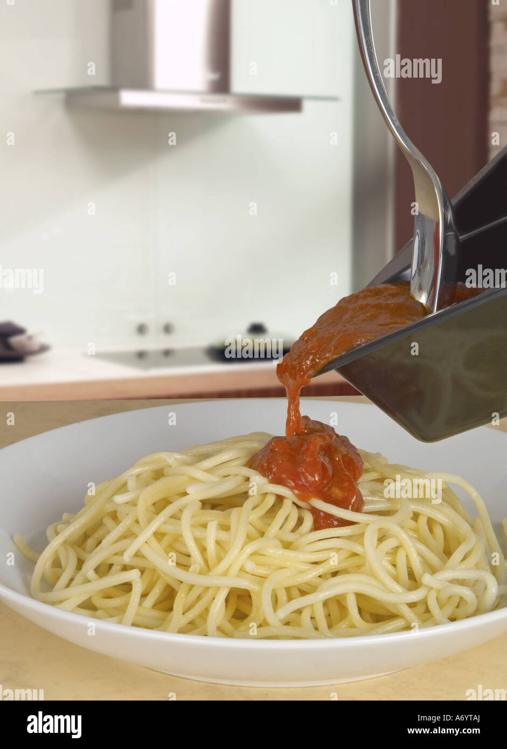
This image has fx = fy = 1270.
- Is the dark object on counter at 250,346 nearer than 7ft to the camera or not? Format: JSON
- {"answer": false}
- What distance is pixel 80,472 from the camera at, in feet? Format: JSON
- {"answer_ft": 6.9}
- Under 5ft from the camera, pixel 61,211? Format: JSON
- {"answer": false}
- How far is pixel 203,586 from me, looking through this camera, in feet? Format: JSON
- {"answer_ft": 6.1}
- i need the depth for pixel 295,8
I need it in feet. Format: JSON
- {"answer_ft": 13.7}
